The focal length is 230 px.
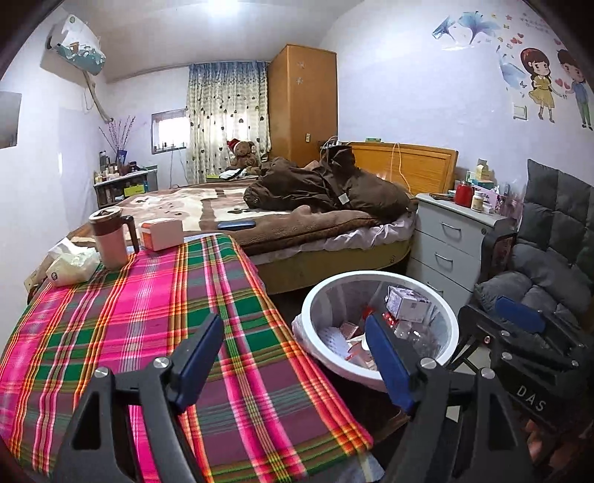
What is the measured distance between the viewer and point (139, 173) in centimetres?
185.7

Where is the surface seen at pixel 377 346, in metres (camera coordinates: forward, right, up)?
(0.093, 0.038, -0.040)

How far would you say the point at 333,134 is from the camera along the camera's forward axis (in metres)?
2.07

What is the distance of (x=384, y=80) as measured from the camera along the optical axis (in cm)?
128.3

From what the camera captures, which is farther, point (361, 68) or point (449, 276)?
point (361, 68)

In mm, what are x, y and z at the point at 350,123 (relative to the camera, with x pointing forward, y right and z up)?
(1843, 529, 1251)

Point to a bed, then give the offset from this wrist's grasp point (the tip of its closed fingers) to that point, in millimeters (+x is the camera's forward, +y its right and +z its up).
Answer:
(297, 223), offset (658, 13, 152)

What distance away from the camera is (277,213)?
99.7 centimetres

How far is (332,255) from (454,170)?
2.890 ft

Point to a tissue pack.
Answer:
[72, 263]

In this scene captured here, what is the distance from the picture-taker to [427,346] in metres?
0.29

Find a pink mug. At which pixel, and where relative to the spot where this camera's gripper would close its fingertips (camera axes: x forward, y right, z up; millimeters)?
(109, 238), offset (249, -401, 76)

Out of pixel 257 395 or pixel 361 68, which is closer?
pixel 257 395

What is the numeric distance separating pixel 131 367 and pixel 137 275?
9.63 inches

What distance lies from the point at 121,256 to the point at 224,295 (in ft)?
1.00

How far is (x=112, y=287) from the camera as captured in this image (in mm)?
345

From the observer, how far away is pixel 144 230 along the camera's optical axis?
0.48m

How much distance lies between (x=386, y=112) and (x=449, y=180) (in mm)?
811

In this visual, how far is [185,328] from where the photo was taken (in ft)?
0.90

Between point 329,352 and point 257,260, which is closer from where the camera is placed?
point 329,352

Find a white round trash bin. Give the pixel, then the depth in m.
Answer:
(451, 336), 0.244 m

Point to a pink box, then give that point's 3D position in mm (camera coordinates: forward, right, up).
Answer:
(161,234), at (476, -312, 55)
